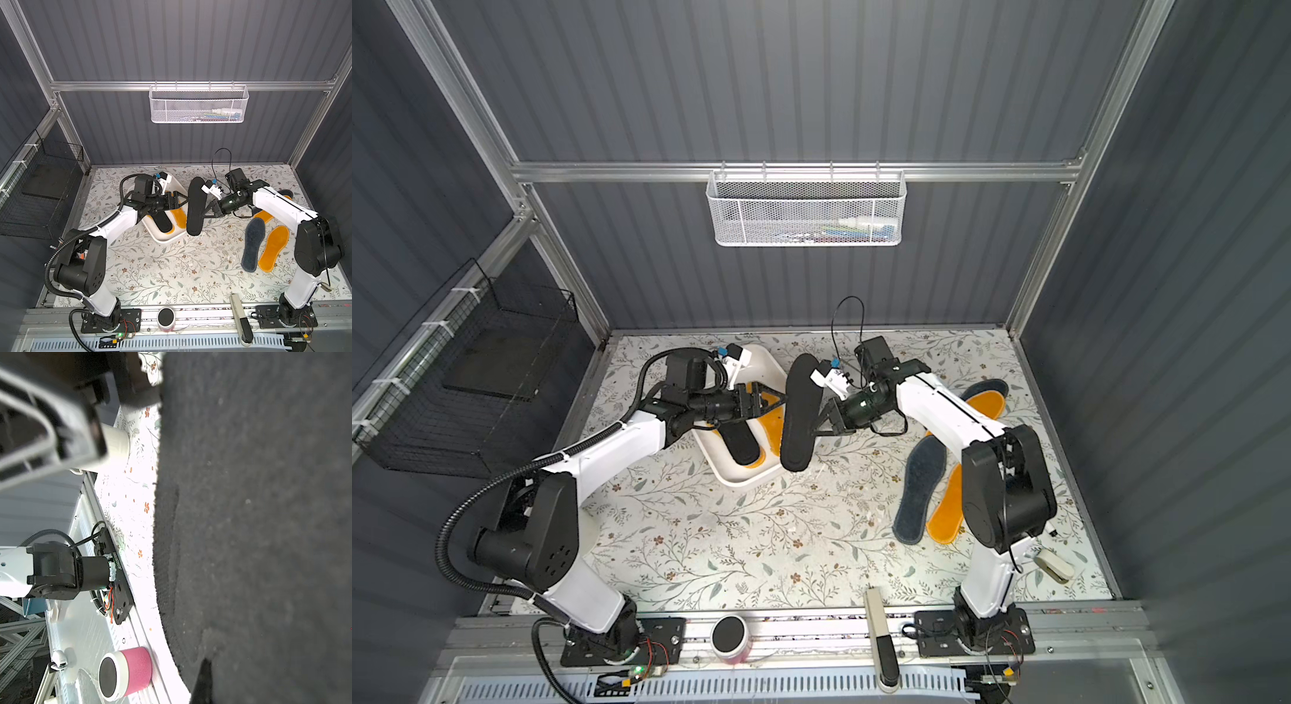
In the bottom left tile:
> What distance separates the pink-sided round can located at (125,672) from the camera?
39.1 cm.
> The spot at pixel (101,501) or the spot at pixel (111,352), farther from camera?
The spot at pixel (101,501).
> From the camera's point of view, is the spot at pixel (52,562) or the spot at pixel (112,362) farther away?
The spot at pixel (52,562).
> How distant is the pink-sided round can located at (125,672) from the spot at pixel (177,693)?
8.4 cm.
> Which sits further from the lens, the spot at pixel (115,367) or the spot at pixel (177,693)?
The spot at pixel (177,693).
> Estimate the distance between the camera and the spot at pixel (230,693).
7.2 cm.
